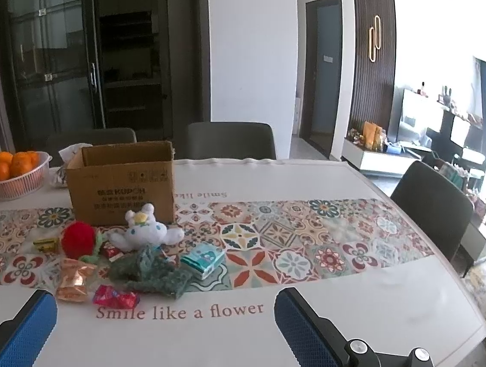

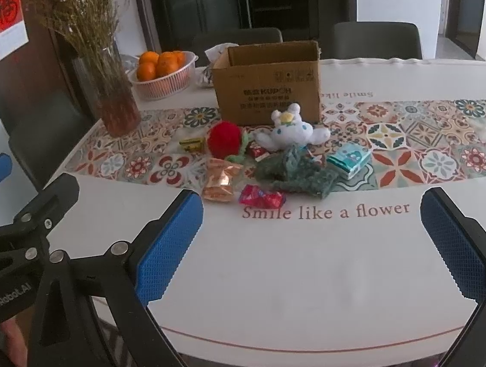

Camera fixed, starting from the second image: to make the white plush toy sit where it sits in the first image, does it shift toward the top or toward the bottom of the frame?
toward the bottom
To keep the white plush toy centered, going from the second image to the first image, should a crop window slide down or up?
down
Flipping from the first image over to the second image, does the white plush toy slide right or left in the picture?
right
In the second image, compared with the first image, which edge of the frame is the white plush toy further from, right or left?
left
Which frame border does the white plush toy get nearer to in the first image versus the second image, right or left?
left
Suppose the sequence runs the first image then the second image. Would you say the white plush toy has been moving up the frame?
yes
